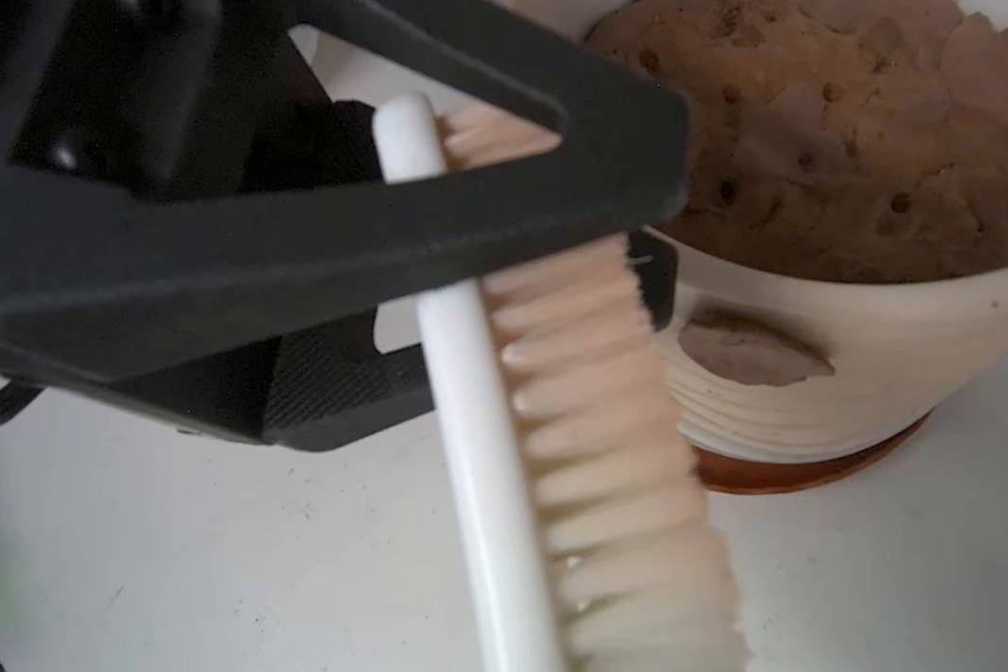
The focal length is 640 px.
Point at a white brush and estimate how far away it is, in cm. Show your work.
Pixel: (599, 557)
Edge pixels: (467, 564), (712, 529)
Apparent span = √((712 − 467)² + (564 − 529)²) = 247 px
Physical span ≈ 2.9 cm
Depth = focal length × physical span ÷ apparent span = 640 × 2.9 ÷ 247 = 7.5 cm
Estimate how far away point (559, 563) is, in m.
0.07
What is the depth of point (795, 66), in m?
0.24
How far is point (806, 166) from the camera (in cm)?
23.5
